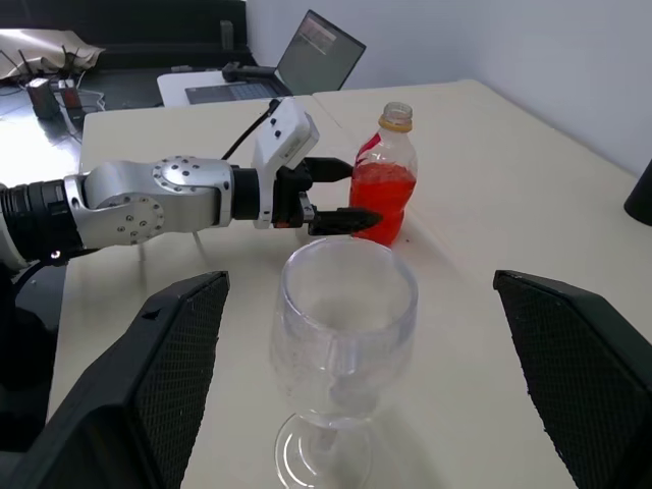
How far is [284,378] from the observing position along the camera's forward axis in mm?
195

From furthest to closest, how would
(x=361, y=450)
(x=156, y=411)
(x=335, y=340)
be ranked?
1. (x=361, y=450)
2. (x=335, y=340)
3. (x=156, y=411)

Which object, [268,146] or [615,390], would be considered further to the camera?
[268,146]

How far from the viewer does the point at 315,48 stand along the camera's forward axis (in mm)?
1113

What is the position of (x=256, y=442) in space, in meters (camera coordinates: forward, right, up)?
(0.285, -0.045, -0.143)

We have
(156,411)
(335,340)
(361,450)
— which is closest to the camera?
(156,411)

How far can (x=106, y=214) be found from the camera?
0.32 metres

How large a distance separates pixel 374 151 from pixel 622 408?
33.5 cm

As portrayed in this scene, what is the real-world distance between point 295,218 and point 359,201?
0.07 metres

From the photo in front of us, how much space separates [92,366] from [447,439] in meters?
0.30

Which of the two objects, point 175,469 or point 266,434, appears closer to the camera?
point 175,469

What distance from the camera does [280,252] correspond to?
0.43m

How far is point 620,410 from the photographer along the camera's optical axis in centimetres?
6.2

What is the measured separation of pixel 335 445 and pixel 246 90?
3.323 ft

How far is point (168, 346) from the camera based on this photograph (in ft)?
0.22

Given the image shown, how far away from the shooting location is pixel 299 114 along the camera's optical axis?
33.2 centimetres

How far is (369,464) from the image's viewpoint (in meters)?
0.28

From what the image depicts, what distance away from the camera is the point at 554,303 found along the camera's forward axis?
0.08 m

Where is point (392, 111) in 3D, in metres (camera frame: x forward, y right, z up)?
(0.365, 0.067, 0.119)

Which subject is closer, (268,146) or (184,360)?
(184,360)

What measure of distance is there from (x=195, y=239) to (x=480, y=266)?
1.030 feet

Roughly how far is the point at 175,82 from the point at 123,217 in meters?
0.92

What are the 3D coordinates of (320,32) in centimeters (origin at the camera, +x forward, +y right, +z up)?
(112.0, 0.5, 58.9)
